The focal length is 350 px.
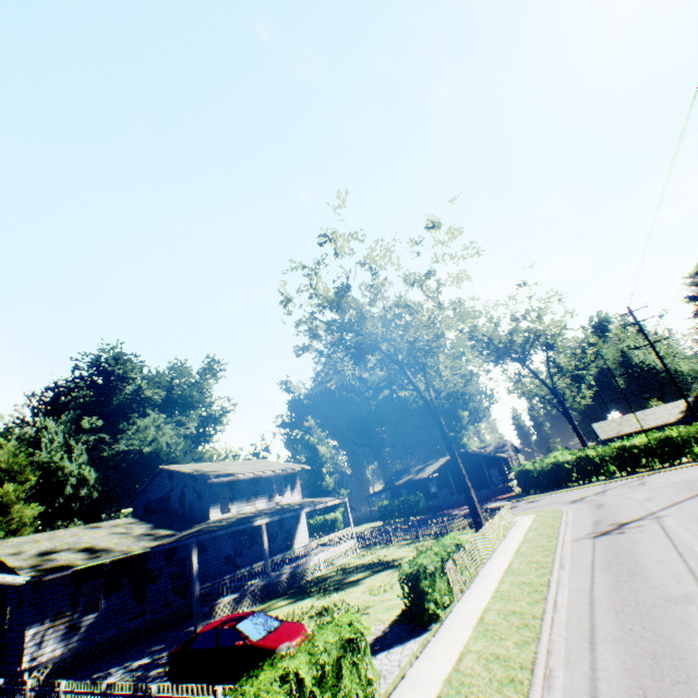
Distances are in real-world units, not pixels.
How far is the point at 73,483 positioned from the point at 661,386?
94.8m

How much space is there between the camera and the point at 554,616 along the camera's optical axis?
9.99 meters

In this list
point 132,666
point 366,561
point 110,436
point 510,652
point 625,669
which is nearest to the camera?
point 625,669

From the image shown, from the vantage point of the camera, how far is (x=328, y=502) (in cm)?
2861

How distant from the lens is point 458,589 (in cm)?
1340

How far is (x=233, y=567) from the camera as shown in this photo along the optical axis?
82.2ft

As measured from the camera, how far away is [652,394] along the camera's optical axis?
76.6m

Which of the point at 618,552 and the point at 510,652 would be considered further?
the point at 618,552

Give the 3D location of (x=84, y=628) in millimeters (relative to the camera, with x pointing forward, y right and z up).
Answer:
(17359, -13155, -13915)

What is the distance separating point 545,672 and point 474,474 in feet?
161

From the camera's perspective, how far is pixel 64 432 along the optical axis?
3716 centimetres

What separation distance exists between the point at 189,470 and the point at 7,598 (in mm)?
11161

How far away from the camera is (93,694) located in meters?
10.1

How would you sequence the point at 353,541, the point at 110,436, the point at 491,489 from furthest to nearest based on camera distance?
the point at 491,489, the point at 110,436, the point at 353,541

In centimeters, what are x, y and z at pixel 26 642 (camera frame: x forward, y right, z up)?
(1564, -1444, -1317)

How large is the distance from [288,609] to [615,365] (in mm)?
78664

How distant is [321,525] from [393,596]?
39569mm

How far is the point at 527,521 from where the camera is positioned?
77.5 feet

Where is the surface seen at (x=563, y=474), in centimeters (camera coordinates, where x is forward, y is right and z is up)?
(3703, 2274, -1337)

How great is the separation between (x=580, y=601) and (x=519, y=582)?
2.73m

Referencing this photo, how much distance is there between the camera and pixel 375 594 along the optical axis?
1622 cm

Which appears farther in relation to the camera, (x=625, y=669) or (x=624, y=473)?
(x=624, y=473)

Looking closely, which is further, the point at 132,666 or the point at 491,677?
the point at 132,666
